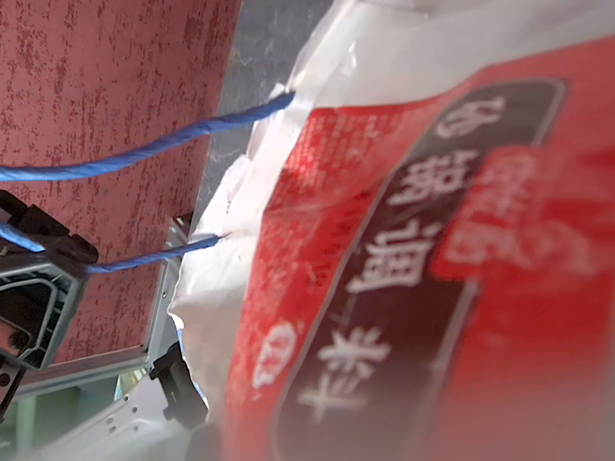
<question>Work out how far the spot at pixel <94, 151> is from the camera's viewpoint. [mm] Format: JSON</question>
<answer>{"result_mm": 610}</answer>
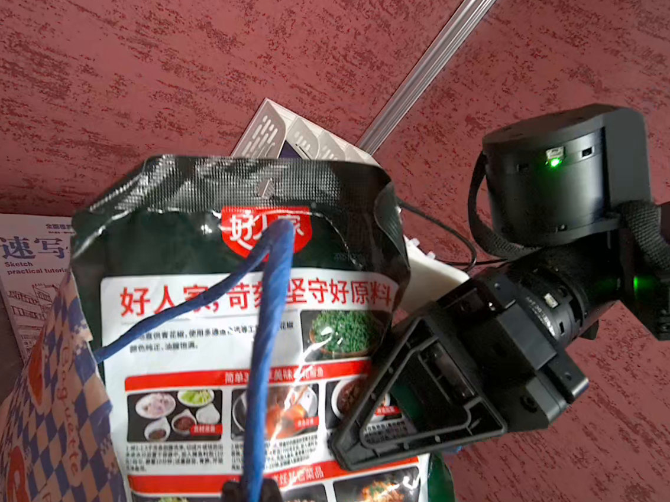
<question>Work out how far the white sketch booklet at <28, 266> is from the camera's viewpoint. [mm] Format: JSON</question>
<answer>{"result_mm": 423}</answer>
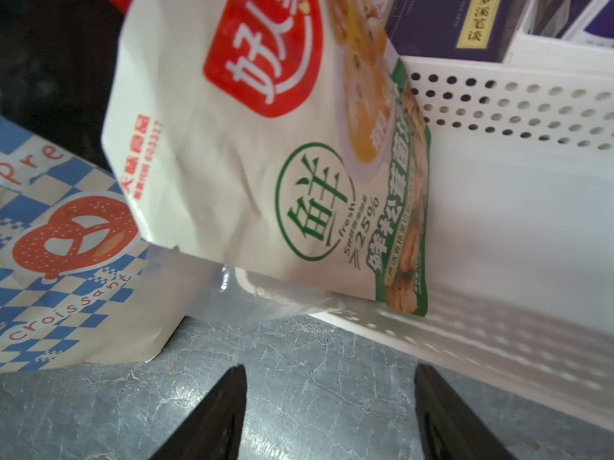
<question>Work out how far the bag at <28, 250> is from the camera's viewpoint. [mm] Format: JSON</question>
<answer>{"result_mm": 125}</answer>
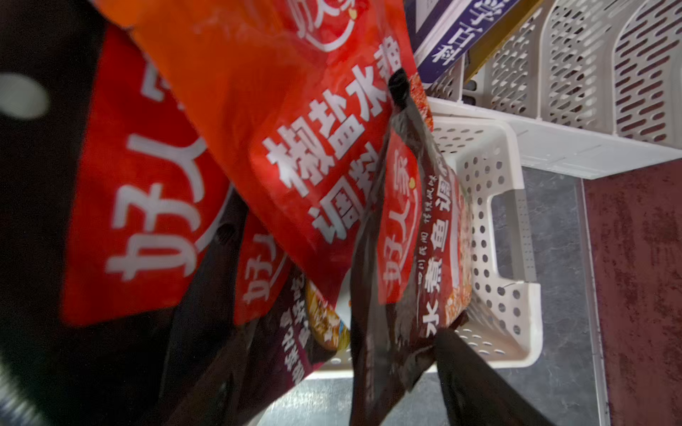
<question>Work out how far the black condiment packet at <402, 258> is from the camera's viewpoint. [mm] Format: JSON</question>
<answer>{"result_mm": 151}</answer>
